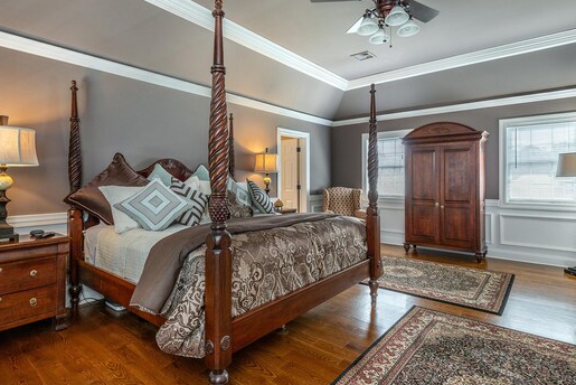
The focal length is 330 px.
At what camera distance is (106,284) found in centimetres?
256

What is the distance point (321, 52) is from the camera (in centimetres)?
442

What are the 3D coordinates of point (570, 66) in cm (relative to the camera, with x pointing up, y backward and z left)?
(159, -421, -356)

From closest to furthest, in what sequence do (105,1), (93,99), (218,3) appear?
(218,3), (105,1), (93,99)

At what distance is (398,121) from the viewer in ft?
19.7

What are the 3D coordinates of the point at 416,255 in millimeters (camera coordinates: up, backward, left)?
(-958, -5195, -1962)

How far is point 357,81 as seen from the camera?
578 cm

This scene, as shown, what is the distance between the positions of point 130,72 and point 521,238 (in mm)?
5662

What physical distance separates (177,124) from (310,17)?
2.00m

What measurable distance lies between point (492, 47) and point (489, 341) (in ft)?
12.1

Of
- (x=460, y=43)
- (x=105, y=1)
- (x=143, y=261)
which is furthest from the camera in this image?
(x=460, y=43)

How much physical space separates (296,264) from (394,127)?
4497 mm

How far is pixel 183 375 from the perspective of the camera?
209 cm

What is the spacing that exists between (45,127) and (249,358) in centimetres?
271

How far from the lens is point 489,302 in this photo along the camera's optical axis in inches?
130

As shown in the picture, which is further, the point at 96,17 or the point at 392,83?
the point at 392,83

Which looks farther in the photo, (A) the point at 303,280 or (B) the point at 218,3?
(A) the point at 303,280

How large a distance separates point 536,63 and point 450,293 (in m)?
3.22

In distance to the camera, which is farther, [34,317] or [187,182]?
[187,182]

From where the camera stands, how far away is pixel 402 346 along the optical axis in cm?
245

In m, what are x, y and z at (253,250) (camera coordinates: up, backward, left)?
(-0.35, -2.03, 0.21)

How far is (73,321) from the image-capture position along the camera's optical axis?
2809 millimetres

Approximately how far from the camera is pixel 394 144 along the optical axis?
6.15m
